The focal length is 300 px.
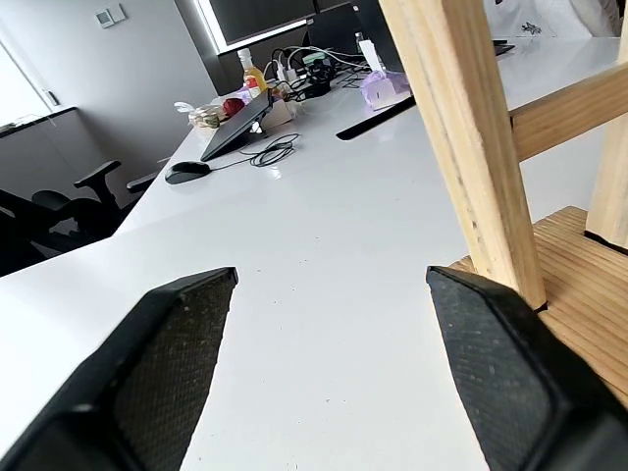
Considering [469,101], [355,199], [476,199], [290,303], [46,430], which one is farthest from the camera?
[355,199]

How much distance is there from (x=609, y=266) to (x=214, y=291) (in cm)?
25.3

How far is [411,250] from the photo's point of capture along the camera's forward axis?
30.0 cm

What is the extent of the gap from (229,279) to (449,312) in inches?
2.67

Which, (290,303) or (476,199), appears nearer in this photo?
(476,199)

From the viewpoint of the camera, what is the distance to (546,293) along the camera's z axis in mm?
200

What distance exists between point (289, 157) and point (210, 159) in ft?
0.891

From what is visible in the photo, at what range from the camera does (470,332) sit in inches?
2.84

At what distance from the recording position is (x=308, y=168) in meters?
0.542

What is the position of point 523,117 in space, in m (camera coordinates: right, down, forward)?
(0.094, -0.065, 0.141)

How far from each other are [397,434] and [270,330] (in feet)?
0.440

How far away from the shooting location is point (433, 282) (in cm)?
9.5

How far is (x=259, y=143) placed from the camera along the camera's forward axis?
76.6cm

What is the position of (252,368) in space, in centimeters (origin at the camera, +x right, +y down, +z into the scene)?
(-5.7, 9.2, 24.0)

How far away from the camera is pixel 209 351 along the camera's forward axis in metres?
0.081

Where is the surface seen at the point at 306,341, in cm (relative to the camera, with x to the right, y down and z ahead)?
(-1.4, 7.2, 24.7)

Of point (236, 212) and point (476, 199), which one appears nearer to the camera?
point (476, 199)

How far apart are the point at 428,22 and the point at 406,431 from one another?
20.5cm

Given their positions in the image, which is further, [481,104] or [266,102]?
[266,102]

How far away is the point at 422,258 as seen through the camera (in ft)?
0.942

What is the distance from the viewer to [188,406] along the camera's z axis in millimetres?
70

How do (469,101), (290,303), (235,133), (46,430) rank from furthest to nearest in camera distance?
(235,133)
(290,303)
(469,101)
(46,430)

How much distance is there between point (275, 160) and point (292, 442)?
548 millimetres
